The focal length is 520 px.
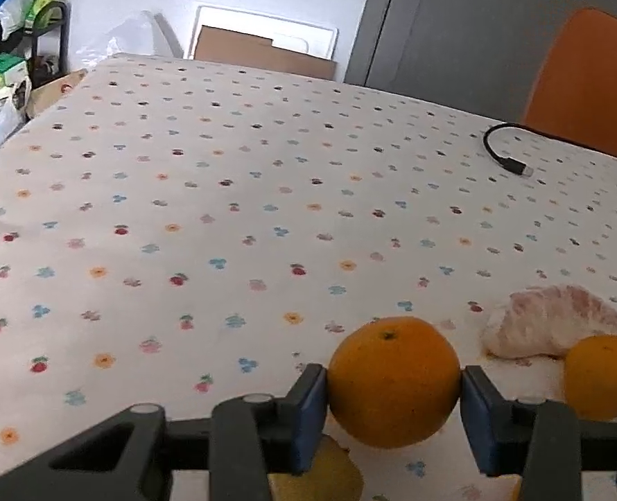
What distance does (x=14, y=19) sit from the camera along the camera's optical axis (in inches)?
51.78

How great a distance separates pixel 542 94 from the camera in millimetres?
591

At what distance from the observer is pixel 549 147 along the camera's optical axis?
1.512 feet

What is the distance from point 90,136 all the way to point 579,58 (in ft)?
2.007

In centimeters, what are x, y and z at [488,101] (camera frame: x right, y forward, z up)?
(60.1, 163.7, 51.5)

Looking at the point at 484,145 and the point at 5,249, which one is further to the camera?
the point at 484,145

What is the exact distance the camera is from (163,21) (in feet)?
5.020

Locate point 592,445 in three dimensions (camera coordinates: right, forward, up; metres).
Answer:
(0.053, 0.084, -0.038)

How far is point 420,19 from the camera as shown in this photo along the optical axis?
149.1 cm

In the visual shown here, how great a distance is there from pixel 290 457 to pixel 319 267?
0.492 ft

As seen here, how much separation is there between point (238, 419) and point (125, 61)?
41.9 centimetres

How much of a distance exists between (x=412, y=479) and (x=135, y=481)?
4.64 inches

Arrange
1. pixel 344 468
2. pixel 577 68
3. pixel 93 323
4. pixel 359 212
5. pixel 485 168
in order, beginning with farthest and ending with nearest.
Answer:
pixel 577 68 → pixel 485 168 → pixel 359 212 → pixel 93 323 → pixel 344 468

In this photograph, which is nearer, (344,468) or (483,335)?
(344,468)

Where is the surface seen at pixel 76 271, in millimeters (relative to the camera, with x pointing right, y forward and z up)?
(-103, 211, -9)

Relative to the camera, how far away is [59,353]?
176 mm

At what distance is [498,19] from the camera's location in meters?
1.468

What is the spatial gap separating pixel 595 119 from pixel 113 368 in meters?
0.689

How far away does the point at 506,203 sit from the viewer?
0.339 meters

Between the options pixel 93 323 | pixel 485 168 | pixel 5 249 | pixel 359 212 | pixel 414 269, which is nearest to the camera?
pixel 93 323

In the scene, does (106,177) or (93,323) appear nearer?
(93,323)

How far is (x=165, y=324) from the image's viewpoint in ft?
0.655

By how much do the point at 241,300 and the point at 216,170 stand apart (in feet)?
0.361
